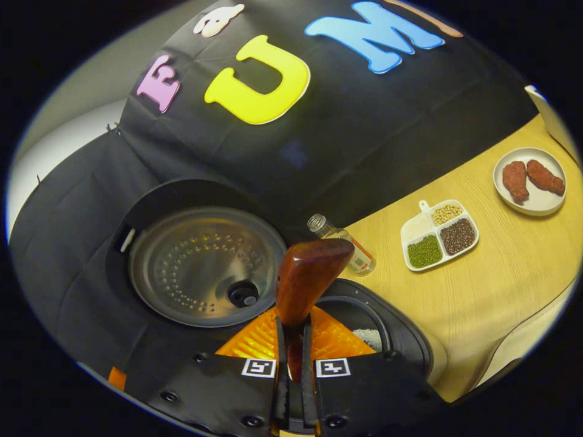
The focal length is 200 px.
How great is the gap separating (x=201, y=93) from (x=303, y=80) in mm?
382

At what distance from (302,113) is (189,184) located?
1.525 ft

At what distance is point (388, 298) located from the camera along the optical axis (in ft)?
1.094

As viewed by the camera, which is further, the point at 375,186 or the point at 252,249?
the point at 375,186

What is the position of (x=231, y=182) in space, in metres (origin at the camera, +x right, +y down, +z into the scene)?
(-0.227, -0.154, 0.693)

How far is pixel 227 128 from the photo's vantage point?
56.6 centimetres

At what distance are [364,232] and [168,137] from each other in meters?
0.899

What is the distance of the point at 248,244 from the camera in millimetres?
192

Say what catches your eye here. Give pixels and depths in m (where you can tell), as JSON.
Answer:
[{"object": "table", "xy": [512, 291]}, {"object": "small bottle", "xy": [361, 260], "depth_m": 0.413}]

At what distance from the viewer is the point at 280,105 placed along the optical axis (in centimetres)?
47.2

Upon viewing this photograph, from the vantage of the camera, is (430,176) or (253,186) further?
(253,186)

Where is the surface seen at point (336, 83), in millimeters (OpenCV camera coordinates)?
(118, -414, 390)

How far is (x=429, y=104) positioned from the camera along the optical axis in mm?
331

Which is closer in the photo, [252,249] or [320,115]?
[252,249]

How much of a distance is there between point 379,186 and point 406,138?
0.625 feet

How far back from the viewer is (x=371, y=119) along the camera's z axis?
429 mm

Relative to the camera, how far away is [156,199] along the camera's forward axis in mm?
136

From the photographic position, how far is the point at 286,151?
1.853ft
